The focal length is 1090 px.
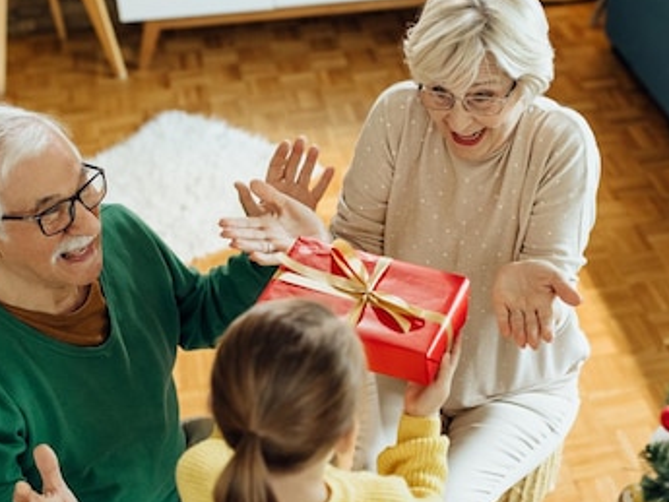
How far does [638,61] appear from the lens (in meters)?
3.62

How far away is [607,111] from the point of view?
3640 millimetres

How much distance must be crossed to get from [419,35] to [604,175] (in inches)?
67.6

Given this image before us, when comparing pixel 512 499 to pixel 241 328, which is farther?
pixel 512 499

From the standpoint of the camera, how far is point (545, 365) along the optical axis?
6.45 feet

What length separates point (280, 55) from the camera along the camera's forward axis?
4.10 m

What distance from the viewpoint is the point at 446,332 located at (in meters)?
1.67

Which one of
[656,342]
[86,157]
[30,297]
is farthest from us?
[86,157]

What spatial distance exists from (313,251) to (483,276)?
0.36 meters

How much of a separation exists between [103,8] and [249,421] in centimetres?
302

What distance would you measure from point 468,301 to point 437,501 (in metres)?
0.53

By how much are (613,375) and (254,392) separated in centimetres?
170

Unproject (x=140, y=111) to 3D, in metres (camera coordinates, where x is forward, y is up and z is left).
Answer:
(3.79, 0.48, 0.67)

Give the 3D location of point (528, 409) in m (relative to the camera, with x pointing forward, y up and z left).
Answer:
(1.96, -0.29, -0.35)

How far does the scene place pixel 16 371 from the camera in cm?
168

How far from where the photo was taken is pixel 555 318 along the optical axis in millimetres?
1831

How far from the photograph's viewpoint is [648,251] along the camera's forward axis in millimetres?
3055

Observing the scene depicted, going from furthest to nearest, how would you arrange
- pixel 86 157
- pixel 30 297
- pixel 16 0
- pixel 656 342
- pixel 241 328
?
pixel 16 0 → pixel 86 157 → pixel 656 342 → pixel 30 297 → pixel 241 328

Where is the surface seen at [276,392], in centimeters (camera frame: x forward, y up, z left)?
(116, -15, 6)

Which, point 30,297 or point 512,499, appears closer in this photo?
point 30,297

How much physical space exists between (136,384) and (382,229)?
1.83 ft

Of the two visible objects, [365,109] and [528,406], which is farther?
[365,109]

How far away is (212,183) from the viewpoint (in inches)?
133
